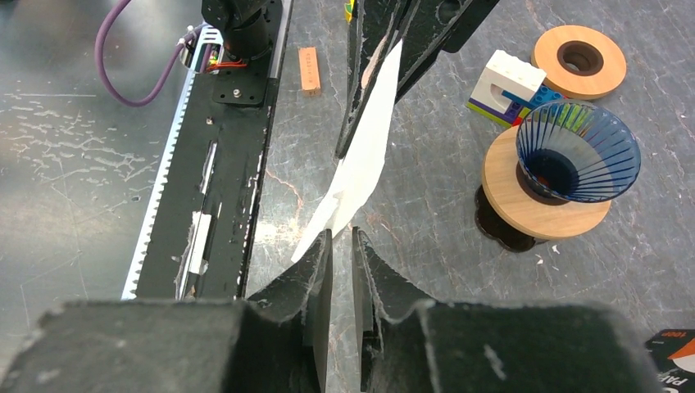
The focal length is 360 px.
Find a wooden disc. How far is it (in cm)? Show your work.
Pixel: (580, 57)
Edge pixels: (538, 41), (621, 83)
Apparent span = √((621 − 538)² + (83 − 41)²) = 93 px
Physical span ≈ 11.9 cm
Distance from the camera = focal length × physical span ÷ apparent span = 360 × 11.9 ÷ 93 = 46.1 cm
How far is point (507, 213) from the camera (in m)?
0.33
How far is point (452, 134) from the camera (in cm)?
46.4
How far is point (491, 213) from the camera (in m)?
0.42
